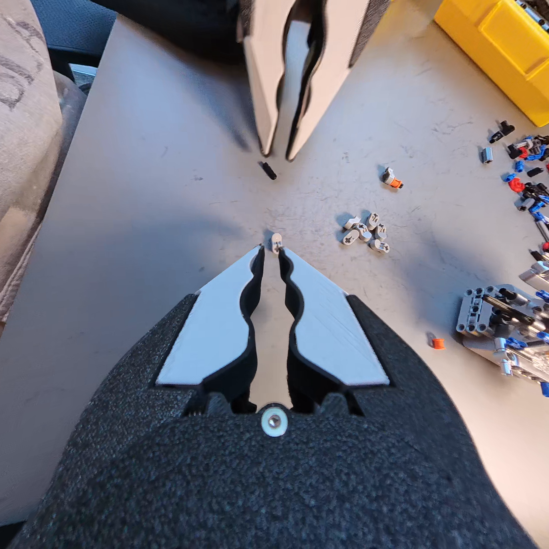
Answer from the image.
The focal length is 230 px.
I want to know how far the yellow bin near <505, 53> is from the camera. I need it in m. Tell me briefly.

The depth of the yellow bin near <505, 53> is 0.249 meters.

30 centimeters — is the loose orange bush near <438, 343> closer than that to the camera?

yes

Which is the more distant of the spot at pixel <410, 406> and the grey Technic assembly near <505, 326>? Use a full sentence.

Of the spot at pixel <410, 406> and the grey Technic assembly near <505, 326>, the one sitting further away is the grey Technic assembly near <505, 326>.

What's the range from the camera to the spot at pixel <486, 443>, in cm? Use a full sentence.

From the viewpoint of this photo, the spot at pixel <486, 443> is 17.6 centimeters away.

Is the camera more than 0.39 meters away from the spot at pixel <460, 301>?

no

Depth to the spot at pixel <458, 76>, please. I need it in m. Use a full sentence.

From the lens, the spot at pixel <458, 76> is about 0.270 meters away.

